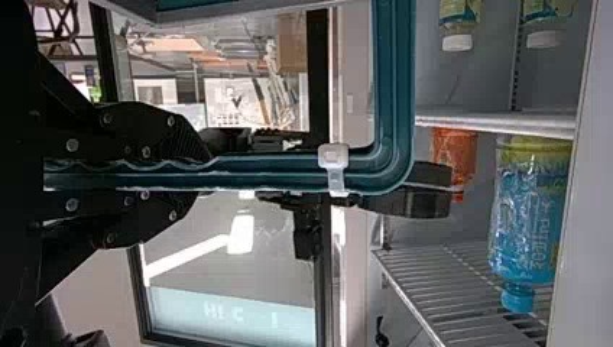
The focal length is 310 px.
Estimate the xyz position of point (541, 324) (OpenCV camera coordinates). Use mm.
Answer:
(325, 211, 429)

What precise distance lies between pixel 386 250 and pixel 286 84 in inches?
16.44

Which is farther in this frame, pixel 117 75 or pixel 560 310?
pixel 117 75

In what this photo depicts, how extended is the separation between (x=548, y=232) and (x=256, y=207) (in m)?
0.541

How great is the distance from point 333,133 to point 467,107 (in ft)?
0.904

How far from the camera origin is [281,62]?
26.84 inches

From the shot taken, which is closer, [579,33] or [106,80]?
[579,33]

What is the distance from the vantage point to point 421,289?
54.0 cm

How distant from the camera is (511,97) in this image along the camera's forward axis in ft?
2.041

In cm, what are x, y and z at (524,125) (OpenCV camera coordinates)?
(15.8, -3.4, 22.5)

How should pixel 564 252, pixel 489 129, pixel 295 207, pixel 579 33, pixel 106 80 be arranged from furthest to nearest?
pixel 106 80 > pixel 579 33 > pixel 295 207 > pixel 489 129 > pixel 564 252

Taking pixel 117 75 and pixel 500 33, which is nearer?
pixel 500 33

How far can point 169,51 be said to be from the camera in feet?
2.399

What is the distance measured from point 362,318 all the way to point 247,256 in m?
0.290

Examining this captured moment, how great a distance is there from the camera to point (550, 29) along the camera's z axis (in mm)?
441

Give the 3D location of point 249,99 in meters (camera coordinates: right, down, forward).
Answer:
(-0.131, -0.167, 0.712)

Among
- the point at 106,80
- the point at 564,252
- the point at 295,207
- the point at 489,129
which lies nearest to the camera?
the point at 564,252

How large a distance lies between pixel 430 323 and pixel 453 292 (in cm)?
13.1

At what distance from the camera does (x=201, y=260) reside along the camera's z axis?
30.09 inches

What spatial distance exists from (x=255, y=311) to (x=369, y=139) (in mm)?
493

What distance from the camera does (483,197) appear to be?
698 mm

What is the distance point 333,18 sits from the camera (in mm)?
593

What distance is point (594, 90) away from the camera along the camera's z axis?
0.139 metres
